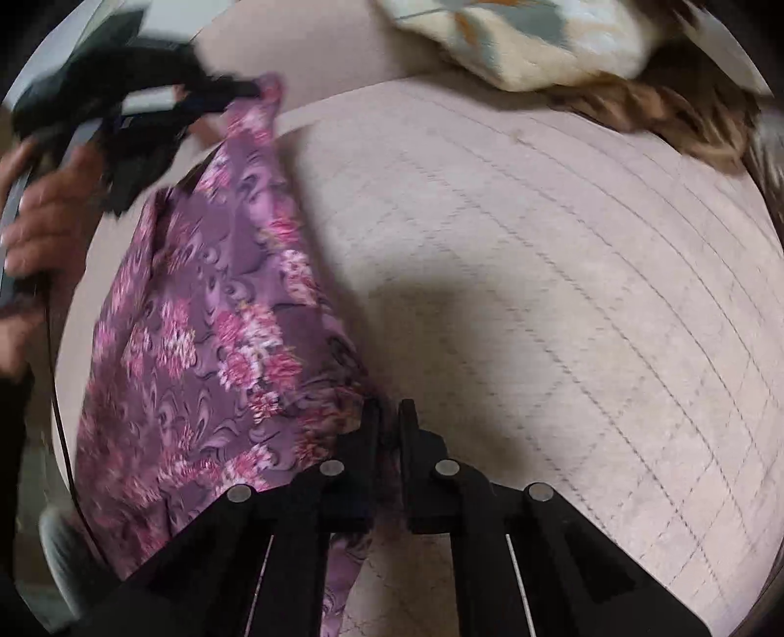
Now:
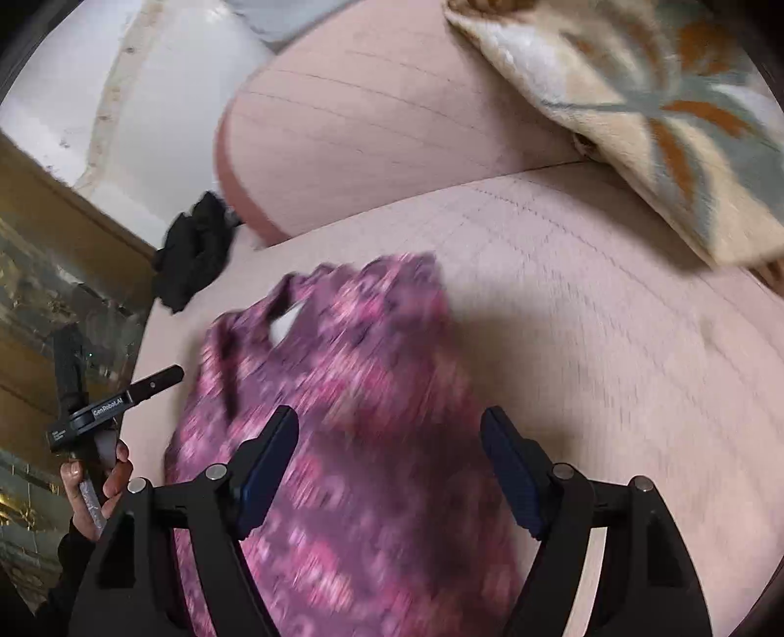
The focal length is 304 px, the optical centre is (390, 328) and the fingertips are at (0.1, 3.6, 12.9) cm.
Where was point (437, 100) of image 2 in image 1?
[338, 28]
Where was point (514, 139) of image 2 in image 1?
[399, 55]
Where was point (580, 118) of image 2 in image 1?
[414, 23]
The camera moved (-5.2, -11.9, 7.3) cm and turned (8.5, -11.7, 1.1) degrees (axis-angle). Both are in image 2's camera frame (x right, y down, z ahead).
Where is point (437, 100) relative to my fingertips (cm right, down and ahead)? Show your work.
In image 1: (338, 28)
Lens distortion: too large to triangulate
Estimated depth ≈ 20.5 cm
Right of the camera ≈ 4.1 cm
Down from the camera ≈ -19.7 cm
From the fingertips = (right, down, depth) - fingertips = (4.1, -19.7, 20.5) - (0.1, 3.6, 12.9) = (4.0, -23.3, 7.6) cm
Between the fingers? no
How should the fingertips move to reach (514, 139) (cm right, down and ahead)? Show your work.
In image 1: (399, 55)
Lens distortion: too large to triangulate
Estimated depth ≈ 21.5 cm
Right of the camera ≈ 11.1 cm
Down from the camera ≈ -16.8 cm
From the fingertips = (right, down, depth) - fingertips = (11.1, -16.8, 21.5) - (0.1, 3.6, 12.9) = (11.0, -20.4, 8.6) cm
Between the fingers? no
